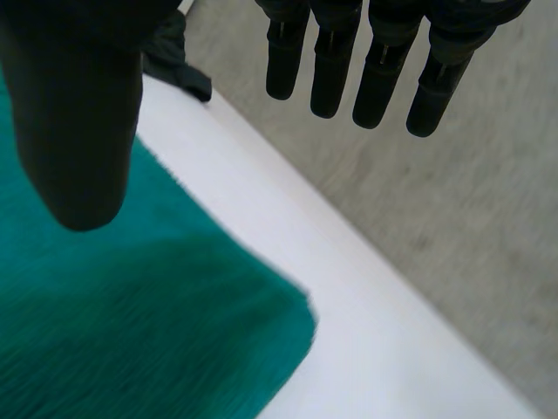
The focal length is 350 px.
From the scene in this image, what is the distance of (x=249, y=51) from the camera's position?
2.598 feet

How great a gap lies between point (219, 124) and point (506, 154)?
1.594 ft

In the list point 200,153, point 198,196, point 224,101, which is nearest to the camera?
point 198,196

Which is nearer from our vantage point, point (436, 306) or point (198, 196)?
point (198, 196)

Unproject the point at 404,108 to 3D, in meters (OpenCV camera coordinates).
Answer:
(0.238, -0.182, 0.636)

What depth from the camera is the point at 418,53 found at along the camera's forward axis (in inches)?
24.46

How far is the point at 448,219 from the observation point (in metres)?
0.604

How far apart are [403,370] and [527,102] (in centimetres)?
47.3

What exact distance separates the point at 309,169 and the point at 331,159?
0.052m

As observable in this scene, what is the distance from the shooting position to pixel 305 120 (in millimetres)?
729

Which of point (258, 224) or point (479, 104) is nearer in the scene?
point (258, 224)

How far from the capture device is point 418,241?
628mm

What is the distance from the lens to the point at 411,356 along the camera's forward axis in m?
0.398

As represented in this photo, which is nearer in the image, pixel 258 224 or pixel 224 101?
pixel 258 224

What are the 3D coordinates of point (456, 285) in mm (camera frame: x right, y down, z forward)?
(317, 138, 600)

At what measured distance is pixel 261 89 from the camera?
779 millimetres

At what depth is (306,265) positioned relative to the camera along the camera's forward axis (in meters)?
0.399

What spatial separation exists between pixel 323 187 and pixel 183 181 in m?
0.401

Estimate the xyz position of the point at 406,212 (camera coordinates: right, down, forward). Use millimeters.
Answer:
(243, 11, 637)

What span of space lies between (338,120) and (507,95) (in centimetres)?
28.9

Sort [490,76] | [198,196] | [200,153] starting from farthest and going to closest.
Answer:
[490,76] > [200,153] > [198,196]

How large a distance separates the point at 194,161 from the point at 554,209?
550 mm

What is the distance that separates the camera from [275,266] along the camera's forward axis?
349 millimetres
